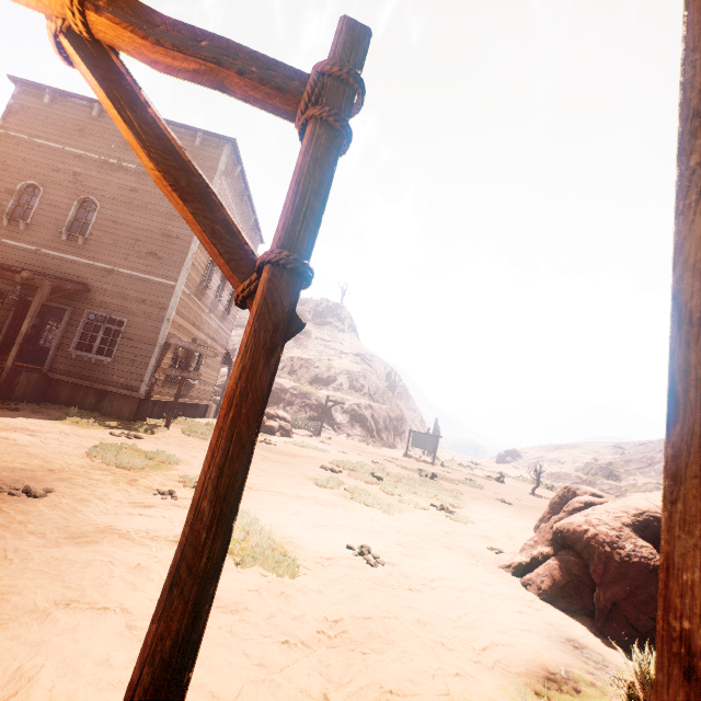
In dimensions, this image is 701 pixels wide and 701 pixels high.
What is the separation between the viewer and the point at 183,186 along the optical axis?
1.34 m

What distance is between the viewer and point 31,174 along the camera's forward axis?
1267 cm

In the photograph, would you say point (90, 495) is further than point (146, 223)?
No

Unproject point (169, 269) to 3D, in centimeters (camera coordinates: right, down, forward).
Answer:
(-652, -290, 1261)

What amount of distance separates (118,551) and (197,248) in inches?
464

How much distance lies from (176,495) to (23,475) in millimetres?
2043

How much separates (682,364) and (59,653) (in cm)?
340

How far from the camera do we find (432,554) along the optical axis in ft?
18.8

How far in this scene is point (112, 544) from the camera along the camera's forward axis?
3639 millimetres

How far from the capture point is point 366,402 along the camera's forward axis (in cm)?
3312

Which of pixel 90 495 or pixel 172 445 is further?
pixel 172 445

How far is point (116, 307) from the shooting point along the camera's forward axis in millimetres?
12195

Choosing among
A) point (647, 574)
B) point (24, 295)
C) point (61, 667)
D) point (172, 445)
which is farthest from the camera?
point (24, 295)

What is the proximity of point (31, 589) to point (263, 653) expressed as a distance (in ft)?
6.00

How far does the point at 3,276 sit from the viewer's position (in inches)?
393

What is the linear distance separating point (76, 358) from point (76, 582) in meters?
11.4

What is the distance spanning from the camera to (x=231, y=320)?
19781 mm

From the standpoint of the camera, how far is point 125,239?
498 inches

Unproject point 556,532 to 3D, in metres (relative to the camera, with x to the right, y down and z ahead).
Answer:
(3.16, 2.79, 5.36)

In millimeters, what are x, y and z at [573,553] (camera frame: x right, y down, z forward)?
(3244, 2957, 5102)

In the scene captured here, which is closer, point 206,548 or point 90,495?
point 206,548

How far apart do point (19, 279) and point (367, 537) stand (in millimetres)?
11745

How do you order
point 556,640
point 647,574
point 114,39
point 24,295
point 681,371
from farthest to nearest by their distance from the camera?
point 24,295
point 647,574
point 556,640
point 114,39
point 681,371
